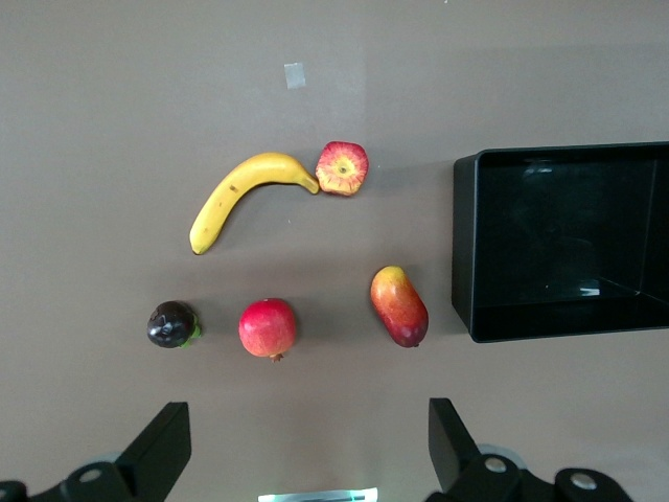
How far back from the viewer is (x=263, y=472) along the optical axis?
2.124 ft

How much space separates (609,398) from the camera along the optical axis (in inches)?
26.08

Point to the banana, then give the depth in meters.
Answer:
[232,189], 0.510 meters

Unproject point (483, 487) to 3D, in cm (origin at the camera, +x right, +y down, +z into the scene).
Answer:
(3.5, 5.5, 9.5)

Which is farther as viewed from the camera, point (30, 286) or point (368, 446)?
point (368, 446)

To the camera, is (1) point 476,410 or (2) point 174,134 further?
(1) point 476,410

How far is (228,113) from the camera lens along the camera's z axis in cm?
52.6

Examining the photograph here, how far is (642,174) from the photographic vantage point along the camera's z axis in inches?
22.95

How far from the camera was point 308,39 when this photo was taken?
1.684 feet

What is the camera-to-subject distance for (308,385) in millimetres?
618

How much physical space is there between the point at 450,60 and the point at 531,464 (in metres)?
0.654

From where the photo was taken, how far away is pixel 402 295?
55.0 cm

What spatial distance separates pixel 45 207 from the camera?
53.5cm

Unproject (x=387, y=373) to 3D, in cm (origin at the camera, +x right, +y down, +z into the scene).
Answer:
(7.6, 18.2, 62.3)

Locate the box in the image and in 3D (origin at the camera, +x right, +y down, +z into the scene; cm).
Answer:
(465,241), at (16.2, -1.8, 51.3)

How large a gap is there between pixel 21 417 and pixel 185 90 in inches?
21.13

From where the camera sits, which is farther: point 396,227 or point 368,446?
point 368,446

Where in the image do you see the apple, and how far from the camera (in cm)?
[342,168], 49.2 cm

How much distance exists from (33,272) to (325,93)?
467 mm

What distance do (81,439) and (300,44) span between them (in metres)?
0.658
